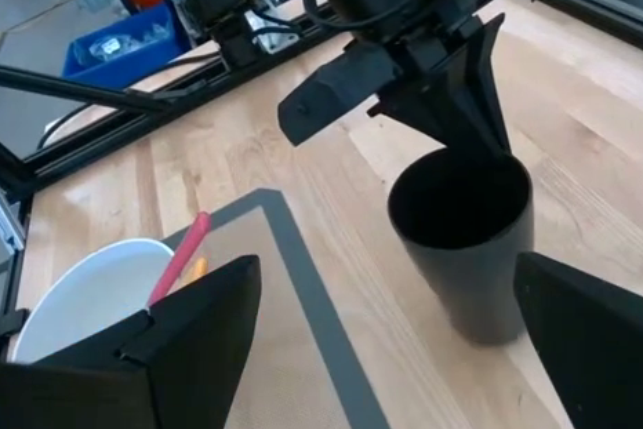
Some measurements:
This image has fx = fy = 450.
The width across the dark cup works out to 6.8 cm.
